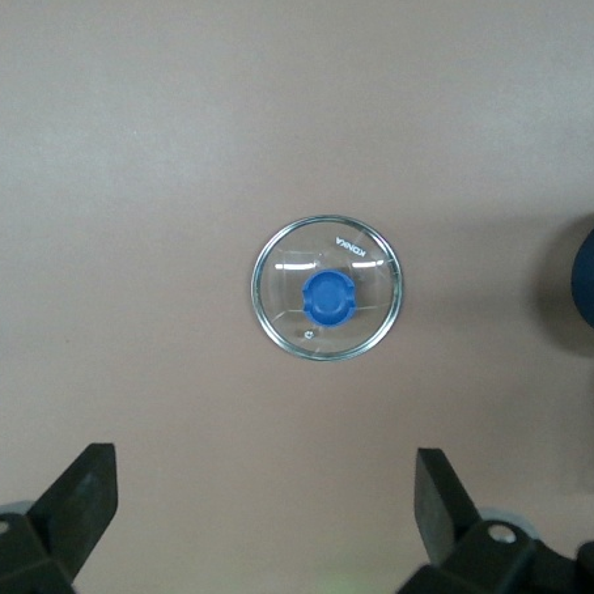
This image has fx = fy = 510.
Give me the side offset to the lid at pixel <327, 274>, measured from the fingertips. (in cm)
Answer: Just about 4.0 cm to the right.
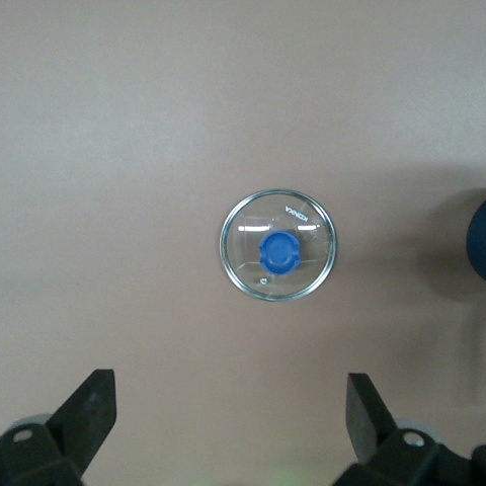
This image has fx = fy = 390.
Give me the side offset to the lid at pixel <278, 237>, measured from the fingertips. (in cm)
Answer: Just about 4.0 cm to the right.
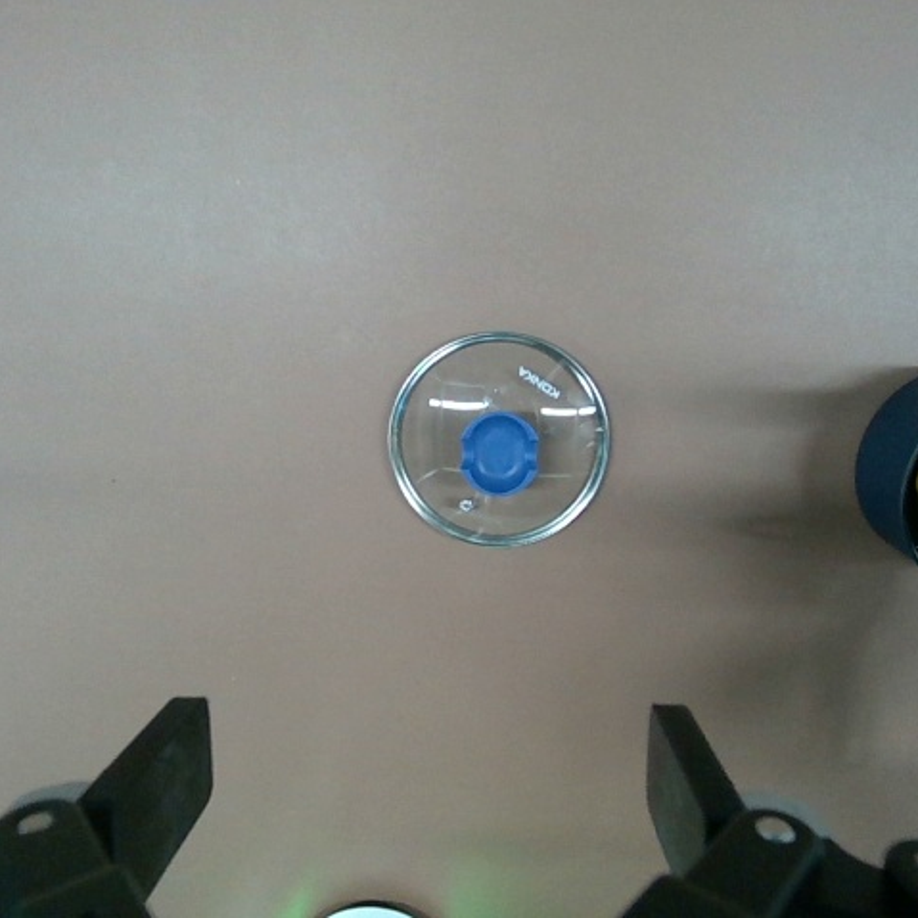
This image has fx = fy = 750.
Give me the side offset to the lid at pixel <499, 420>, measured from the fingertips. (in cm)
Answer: Just about 2.5 cm to the right.
